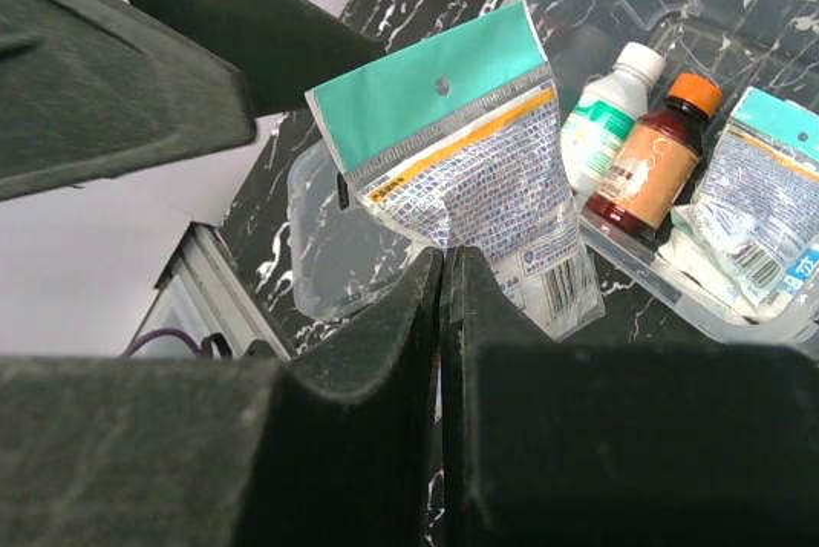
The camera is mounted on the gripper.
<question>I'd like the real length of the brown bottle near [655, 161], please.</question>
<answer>4 inches.</answer>
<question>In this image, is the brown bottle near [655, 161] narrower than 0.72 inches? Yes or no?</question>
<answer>No.</answer>
